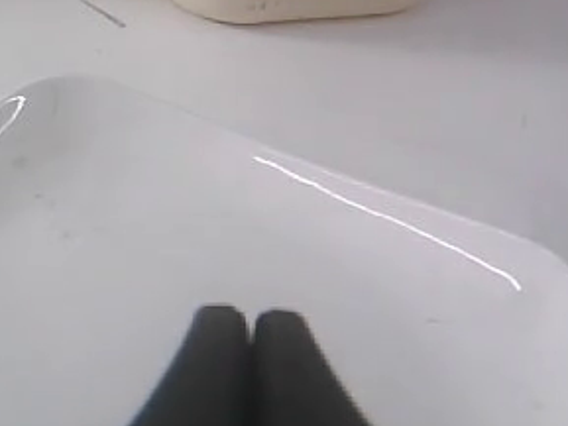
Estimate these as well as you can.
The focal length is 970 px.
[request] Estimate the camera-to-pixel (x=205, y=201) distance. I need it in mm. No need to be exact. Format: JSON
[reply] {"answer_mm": 389}
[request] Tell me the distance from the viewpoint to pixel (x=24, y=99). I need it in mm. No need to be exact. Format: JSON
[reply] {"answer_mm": 411}
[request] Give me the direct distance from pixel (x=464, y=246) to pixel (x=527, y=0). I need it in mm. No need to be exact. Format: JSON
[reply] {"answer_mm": 228}
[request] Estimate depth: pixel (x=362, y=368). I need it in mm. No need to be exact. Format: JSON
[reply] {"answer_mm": 335}
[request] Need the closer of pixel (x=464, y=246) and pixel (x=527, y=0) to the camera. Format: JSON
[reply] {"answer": "pixel (x=464, y=246)"}
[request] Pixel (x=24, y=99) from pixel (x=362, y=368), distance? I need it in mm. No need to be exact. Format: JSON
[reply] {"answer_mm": 187}
